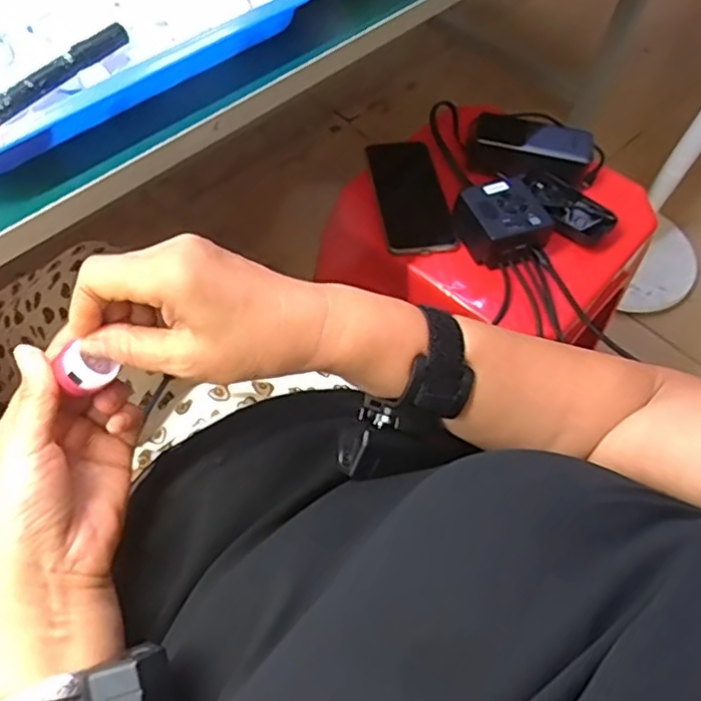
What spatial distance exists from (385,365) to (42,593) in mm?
196

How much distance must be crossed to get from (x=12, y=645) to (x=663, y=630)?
26.3 cm

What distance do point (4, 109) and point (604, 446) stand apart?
0.381 meters

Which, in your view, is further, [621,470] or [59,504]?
[621,470]

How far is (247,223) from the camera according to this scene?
1.313 m

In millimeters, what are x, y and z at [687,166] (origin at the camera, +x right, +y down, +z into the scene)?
(910, -501, 1719)

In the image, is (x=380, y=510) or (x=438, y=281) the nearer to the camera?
(x=380, y=510)

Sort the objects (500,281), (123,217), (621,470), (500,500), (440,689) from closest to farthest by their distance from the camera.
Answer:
(440,689)
(500,500)
(621,470)
(500,281)
(123,217)

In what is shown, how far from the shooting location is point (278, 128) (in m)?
1.305

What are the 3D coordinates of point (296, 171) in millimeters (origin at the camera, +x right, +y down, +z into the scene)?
(-117, -391, 1334)

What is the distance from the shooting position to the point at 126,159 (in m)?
0.361

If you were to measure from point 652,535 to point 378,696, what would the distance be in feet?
0.386

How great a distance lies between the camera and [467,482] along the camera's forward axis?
301 millimetres

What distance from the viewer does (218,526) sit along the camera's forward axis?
36.7 centimetres

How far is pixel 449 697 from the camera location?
0.219 meters

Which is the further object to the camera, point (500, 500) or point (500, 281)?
point (500, 281)

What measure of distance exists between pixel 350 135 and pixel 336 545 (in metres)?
1.186

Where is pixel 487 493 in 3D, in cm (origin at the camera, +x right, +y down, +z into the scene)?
(6.1, 6.3, 28.9)

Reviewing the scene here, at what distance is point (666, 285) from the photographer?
1181 mm

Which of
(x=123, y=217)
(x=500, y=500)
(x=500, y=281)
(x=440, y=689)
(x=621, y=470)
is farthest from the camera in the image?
(x=123, y=217)

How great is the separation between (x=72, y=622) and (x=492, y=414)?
232 millimetres

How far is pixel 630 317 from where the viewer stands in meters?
1.191

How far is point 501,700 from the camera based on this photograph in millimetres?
213
